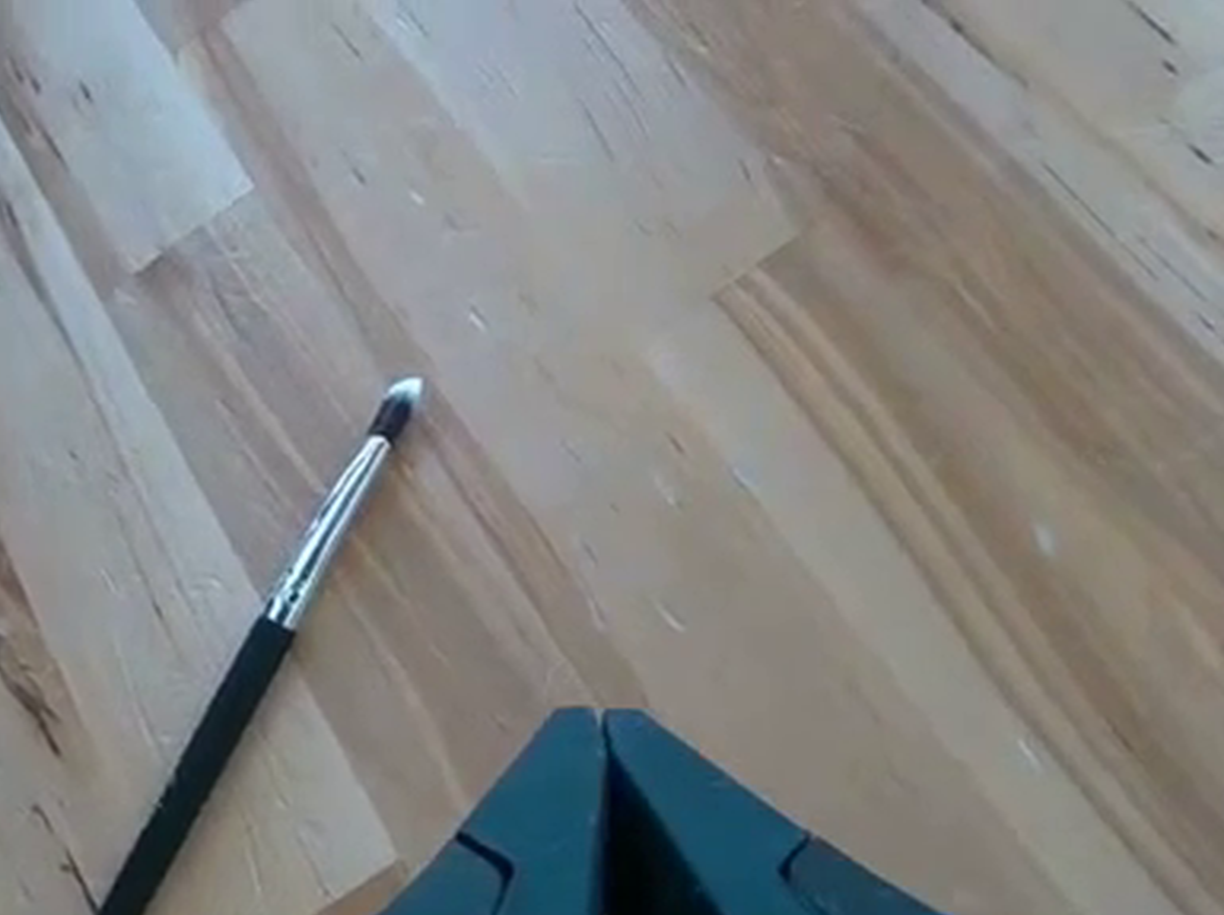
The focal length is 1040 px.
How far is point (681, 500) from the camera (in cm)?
18.6
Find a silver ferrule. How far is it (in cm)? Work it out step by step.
Location: (329, 525)
Endpoints: (278, 620), (381, 437)
Apparent size = sqrt((381 - 278)^2 + (620 - 437)^2) = 210 px
Physical size ≈ 4.0 cm
Distance from the camera = focal length * physical size / apparent size = 1040 * 4.0 / 210 = 19.8 cm
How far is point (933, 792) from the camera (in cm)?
16.3
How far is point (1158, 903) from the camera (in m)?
0.15
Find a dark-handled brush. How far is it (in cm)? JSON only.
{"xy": [252, 668], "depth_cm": 19.2}
